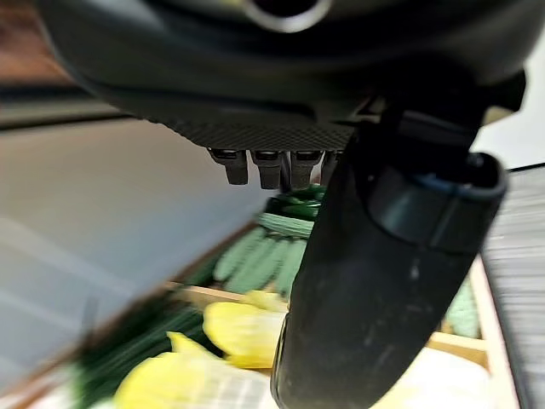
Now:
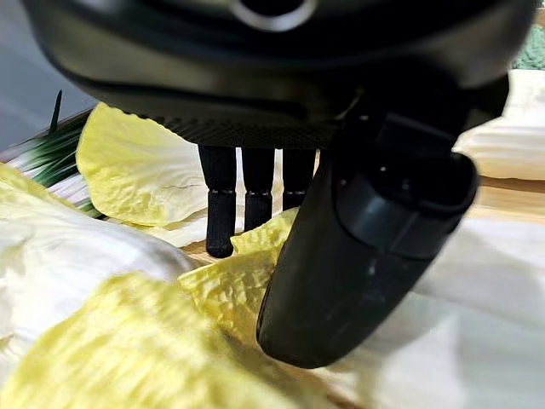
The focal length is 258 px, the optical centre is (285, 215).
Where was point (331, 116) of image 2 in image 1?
on the gripper
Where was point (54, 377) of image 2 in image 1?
out of view
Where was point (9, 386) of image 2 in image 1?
out of view
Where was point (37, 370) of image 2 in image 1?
out of view
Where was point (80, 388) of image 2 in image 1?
out of view
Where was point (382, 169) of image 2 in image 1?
on the gripper
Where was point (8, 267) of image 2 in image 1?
out of view
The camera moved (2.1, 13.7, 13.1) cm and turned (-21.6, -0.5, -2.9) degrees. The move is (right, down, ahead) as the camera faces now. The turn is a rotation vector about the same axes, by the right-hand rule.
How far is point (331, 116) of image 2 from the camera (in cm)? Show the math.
In image 1: it moves with the camera, so can't triangulate
Depth by eye ≈ 6.1 cm
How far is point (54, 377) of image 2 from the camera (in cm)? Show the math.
In image 1: out of view, so can't triangulate
Depth by eye ≈ 6.3 cm
